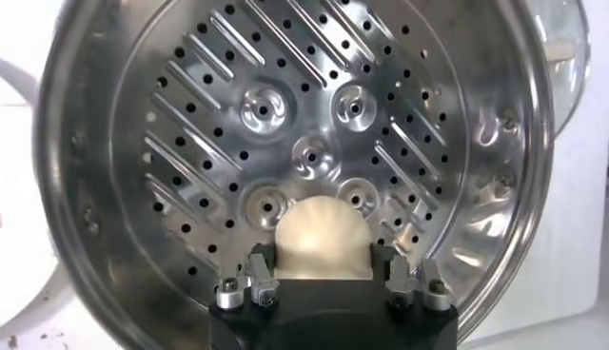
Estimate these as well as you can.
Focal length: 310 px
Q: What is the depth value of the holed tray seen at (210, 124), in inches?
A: The range from the camera to the holed tray seen at (210, 124) is 8.7 inches.
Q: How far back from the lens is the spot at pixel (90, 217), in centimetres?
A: The z-distance from the camera to the spot at pixel (90, 217) is 16.7 centimetres.
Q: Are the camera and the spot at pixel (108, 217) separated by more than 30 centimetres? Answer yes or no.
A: no
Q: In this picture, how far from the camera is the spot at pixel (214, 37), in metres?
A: The camera is separated from the spot at pixel (214, 37) by 0.215 metres.
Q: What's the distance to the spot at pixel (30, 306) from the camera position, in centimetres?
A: From the lens, the spot at pixel (30, 306) is about 33.7 centimetres away.
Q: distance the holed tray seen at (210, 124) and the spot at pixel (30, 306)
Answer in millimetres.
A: The straight-line distance between the holed tray seen at (210, 124) and the spot at pixel (30, 306) is 316 millimetres.
